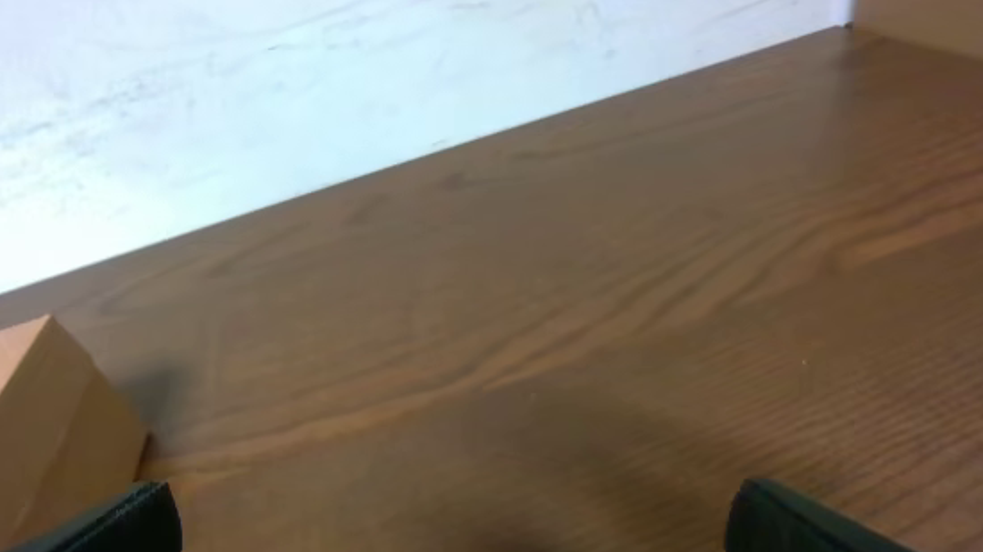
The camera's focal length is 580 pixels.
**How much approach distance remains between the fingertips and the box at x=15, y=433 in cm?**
14.4 cm

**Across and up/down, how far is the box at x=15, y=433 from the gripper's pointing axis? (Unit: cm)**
Left 20.1 cm; down 9.0 cm

